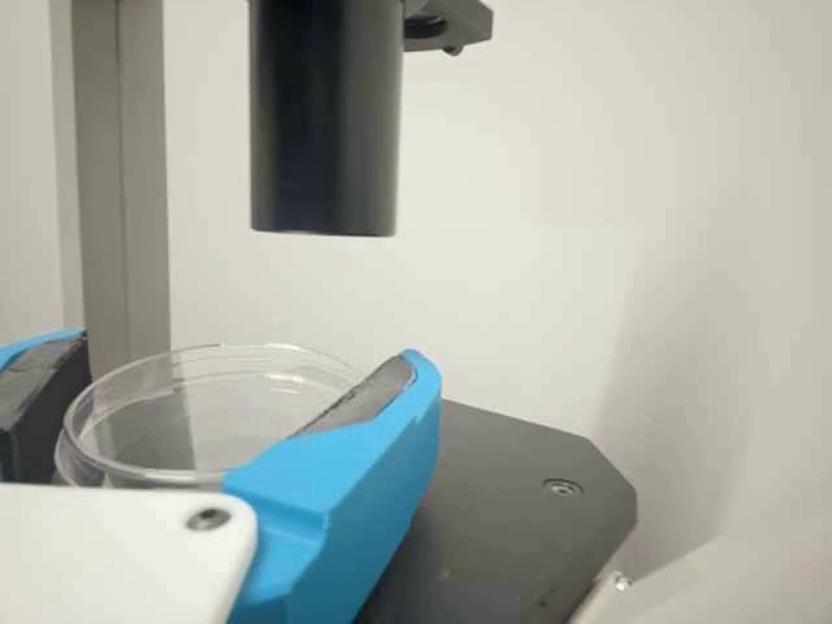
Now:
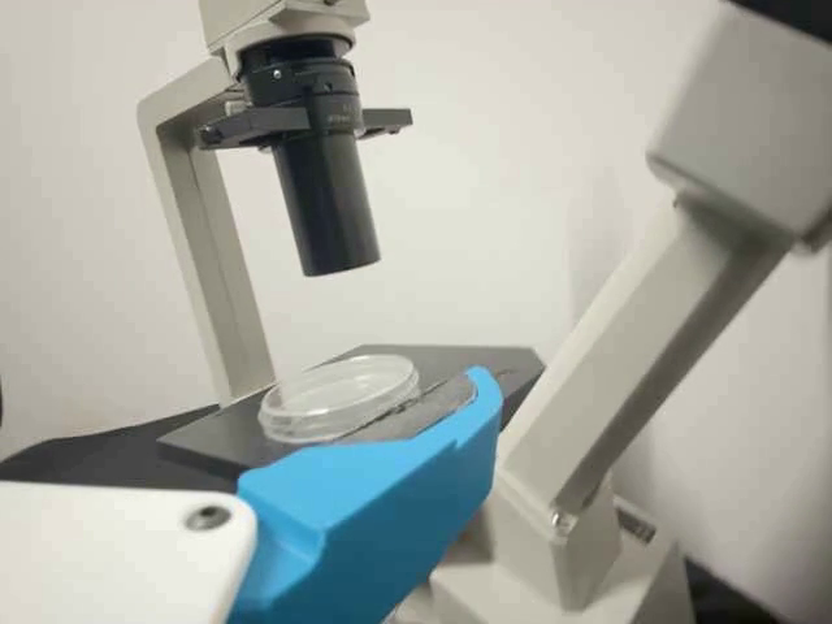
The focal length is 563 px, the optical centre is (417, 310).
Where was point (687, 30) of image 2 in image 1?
out of view
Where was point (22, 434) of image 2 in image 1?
out of view
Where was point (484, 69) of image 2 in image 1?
out of view
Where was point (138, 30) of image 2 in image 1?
out of view
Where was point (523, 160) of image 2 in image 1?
[619, 82]
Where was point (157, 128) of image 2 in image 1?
out of view
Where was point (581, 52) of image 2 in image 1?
out of view
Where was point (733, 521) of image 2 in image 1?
out of view
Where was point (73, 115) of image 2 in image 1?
out of view
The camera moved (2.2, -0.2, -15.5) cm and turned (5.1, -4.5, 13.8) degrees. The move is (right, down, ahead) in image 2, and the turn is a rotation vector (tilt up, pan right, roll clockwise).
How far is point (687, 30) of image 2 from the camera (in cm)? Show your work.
In image 1: out of view, so can't triangulate
Depth by eye ≈ 40.2 cm
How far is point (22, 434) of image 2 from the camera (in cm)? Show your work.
In image 1: out of view, so can't triangulate
Depth by eye ≈ 107.4 cm
